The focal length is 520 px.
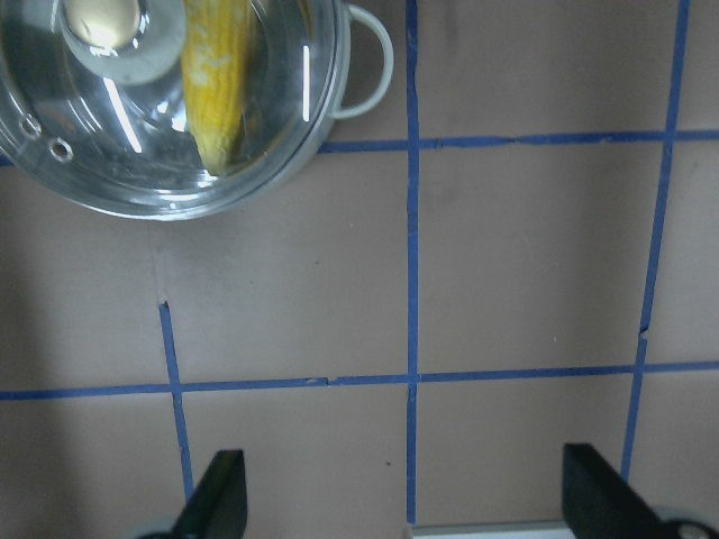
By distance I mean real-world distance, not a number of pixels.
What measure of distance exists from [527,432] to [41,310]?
0.518 m

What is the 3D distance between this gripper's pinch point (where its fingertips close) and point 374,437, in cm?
41.8

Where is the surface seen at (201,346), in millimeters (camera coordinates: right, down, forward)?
(-167, 82, 527)

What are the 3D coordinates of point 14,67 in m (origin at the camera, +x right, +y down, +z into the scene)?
(-0.232, -0.131, 0.340)

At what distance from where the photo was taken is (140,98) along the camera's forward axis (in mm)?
411

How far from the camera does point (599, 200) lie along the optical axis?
0.495 m

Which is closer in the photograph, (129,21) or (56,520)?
(129,21)

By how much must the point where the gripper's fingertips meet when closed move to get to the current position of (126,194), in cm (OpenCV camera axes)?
(-17.7, -10.9, 20.0)

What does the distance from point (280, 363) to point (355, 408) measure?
9.3 cm

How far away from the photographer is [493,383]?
21.43 inches

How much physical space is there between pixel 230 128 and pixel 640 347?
0.454 meters

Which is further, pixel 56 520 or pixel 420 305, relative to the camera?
pixel 56 520

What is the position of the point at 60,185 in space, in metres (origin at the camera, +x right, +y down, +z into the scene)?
(-0.206, -0.054, 0.348)

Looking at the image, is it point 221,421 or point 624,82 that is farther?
point 221,421

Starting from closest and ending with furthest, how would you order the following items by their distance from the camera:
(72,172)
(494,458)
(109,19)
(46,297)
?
1. (109,19)
2. (72,172)
3. (46,297)
4. (494,458)

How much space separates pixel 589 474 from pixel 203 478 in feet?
0.312

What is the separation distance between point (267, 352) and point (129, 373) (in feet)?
0.475

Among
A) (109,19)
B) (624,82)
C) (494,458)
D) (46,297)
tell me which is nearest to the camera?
(109,19)

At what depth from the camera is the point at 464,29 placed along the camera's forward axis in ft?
1.487

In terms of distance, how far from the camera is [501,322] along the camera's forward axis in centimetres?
52.6

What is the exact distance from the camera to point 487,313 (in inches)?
20.60

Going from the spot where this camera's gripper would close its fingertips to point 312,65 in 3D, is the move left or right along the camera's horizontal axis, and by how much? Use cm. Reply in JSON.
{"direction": "left", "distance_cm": 4.7}

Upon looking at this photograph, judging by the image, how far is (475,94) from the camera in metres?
0.468

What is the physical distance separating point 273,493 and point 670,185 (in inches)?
20.40

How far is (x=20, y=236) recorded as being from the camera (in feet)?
1.623

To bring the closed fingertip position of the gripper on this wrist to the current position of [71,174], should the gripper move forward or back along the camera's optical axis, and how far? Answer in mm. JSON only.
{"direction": "forward", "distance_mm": 193}

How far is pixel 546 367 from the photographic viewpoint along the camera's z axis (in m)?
0.541
